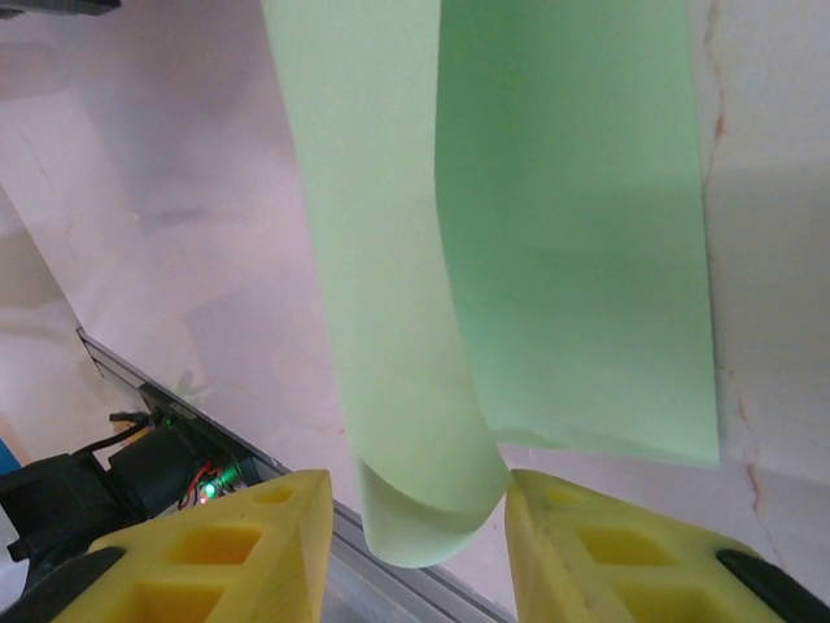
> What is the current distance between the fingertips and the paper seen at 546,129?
8 cm.
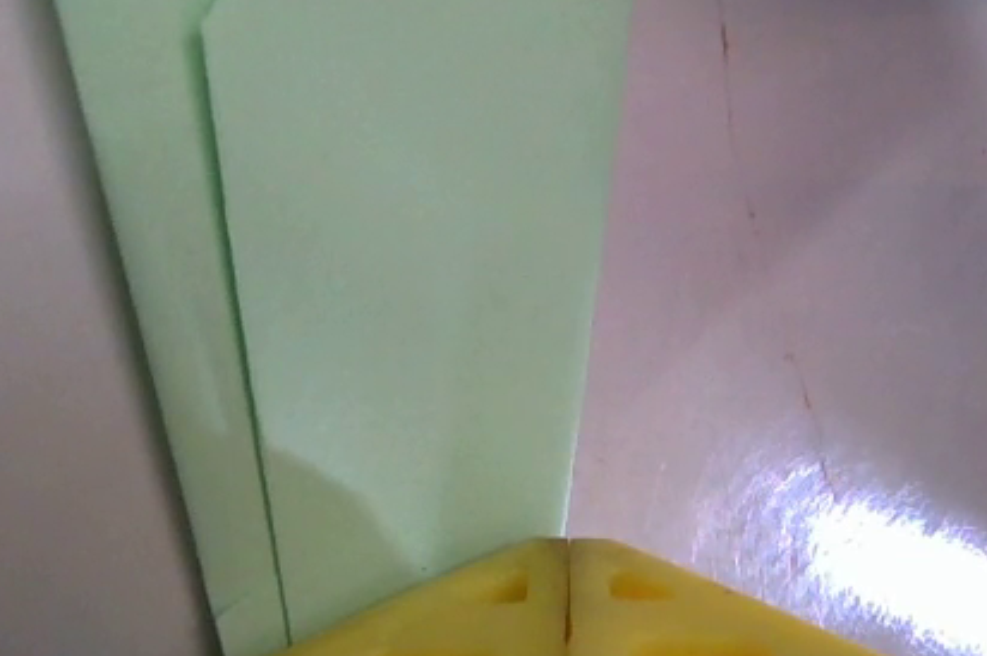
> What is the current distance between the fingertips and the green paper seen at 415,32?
6 cm.
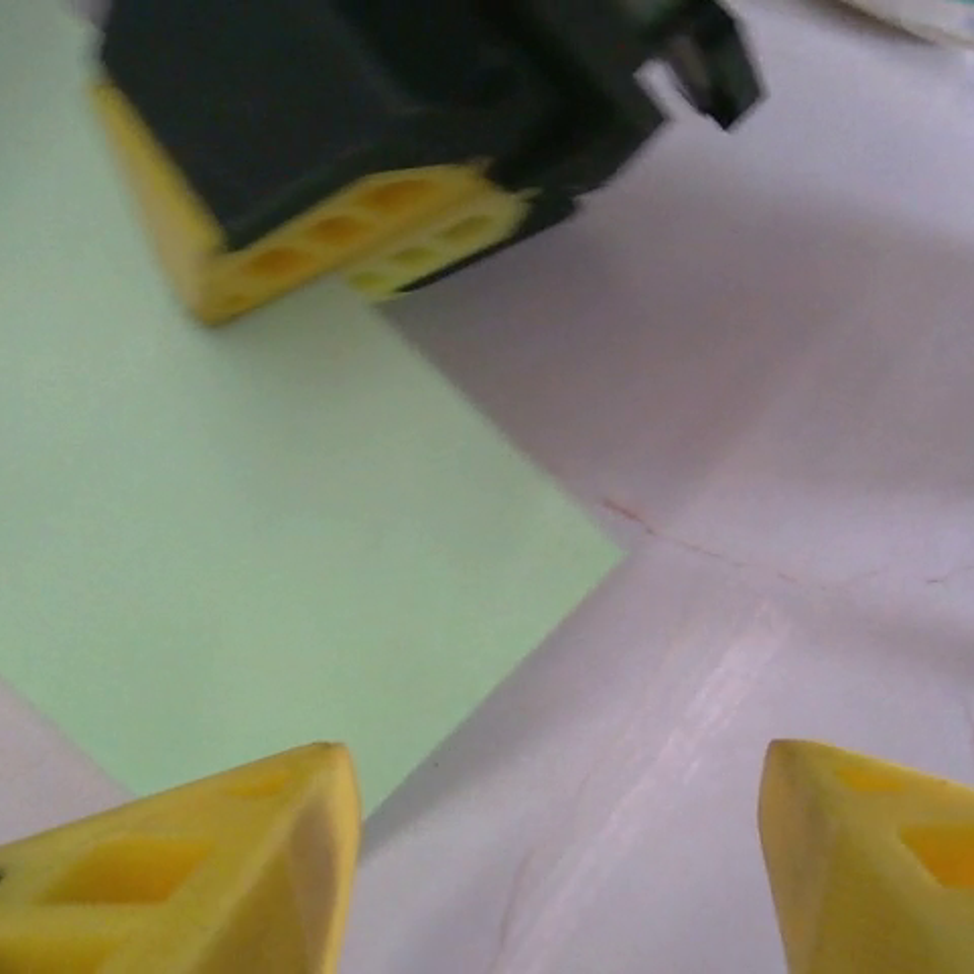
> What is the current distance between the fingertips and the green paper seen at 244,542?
9 cm.
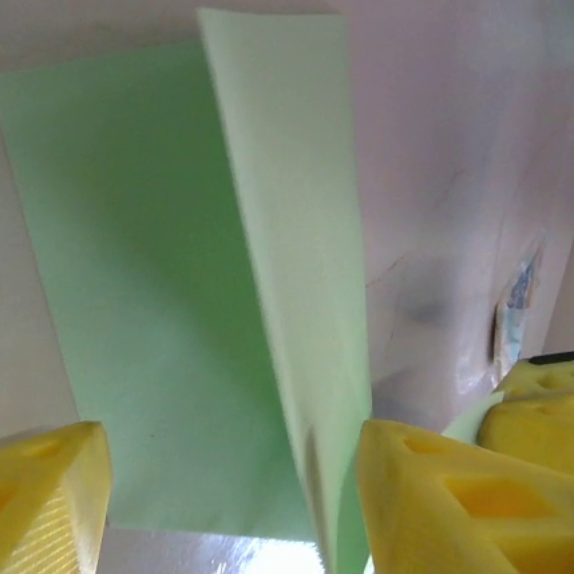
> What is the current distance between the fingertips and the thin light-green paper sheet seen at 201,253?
4 cm.
